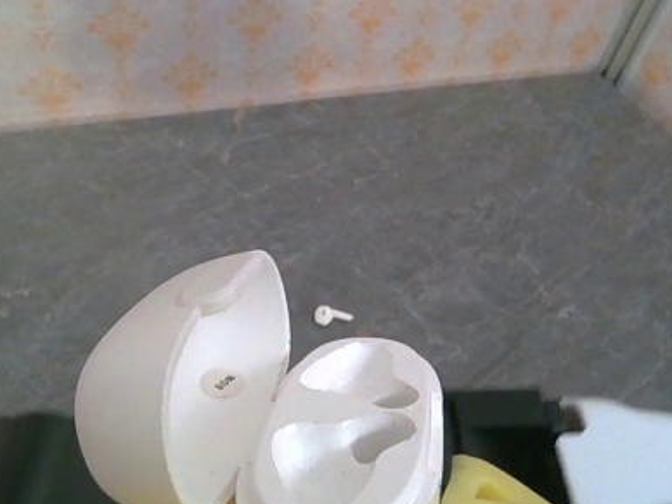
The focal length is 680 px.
What distance separates the point at (361, 64) from the camera?
1. 82.9 centimetres 2. 43.6 centimetres 3. 22.9 centimetres
1
Depth to the point at (549, 129), please.
1. 86.0 centimetres 2. 56.3 centimetres 3. 131.6 centimetres
1
How much distance separates the camera from the point at (277, 418)?
1. 10.8 centimetres 2. 7.5 centimetres
2
how far the point at (549, 129) from the point at (361, 64)
1. 35.5 centimetres 2. 50.3 centimetres 3. 71.3 centimetres 4. 25.1 centimetres
4
Can you tell how much farther the camera is from the point at (437, 47) than from the point at (63, 298)?
1. 31.7 centimetres 2. 52.4 centimetres
1
